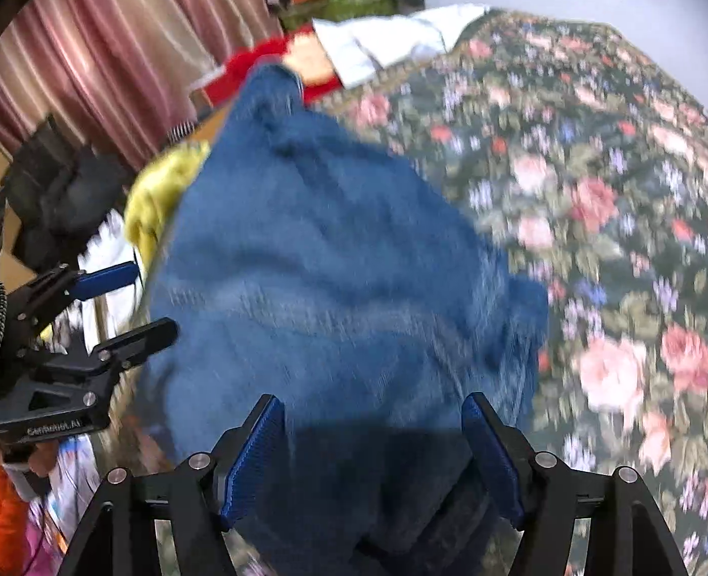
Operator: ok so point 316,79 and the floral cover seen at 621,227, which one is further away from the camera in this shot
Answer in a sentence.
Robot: Comparing how far point 316,79 and the floral cover seen at 621,227 are from the camera, the farther is point 316,79.
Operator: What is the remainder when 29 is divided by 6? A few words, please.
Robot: A remainder of 5
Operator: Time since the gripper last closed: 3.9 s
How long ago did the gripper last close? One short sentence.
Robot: The gripper last closed 3.9 s ago.
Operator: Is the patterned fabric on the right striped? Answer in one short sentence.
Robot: No, it has a floral pattern.
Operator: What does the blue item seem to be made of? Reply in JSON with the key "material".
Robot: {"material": "denim"}
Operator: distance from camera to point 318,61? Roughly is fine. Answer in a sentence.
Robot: Seen from the camera, point 318,61 lies at a depth of 424 mm.
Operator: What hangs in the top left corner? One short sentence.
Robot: It looks like a pinkish curtain.
